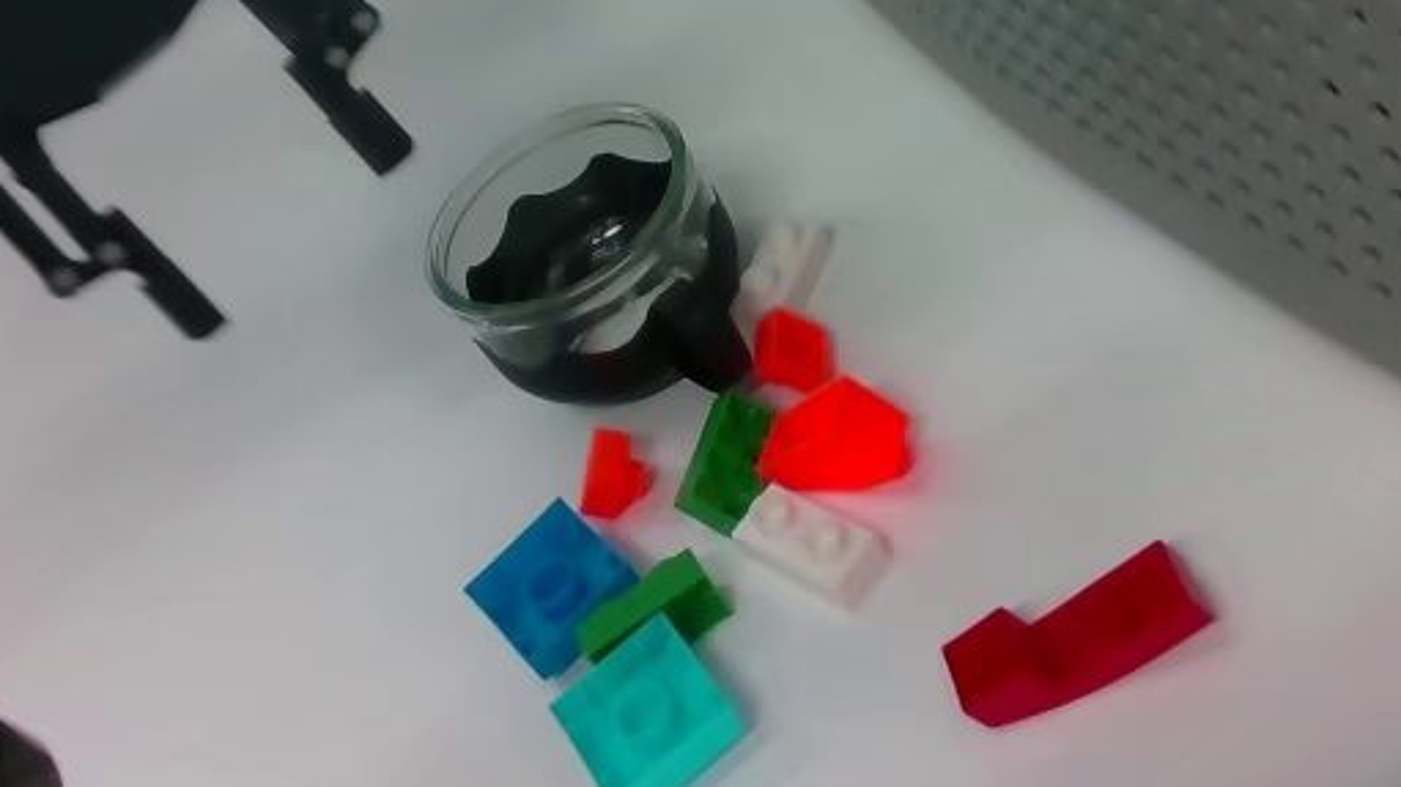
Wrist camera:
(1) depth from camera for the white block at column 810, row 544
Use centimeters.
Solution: 36.6 centimeters
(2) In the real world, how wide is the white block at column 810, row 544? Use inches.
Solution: 0.7 inches
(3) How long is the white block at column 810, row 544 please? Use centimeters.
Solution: 3.3 centimeters
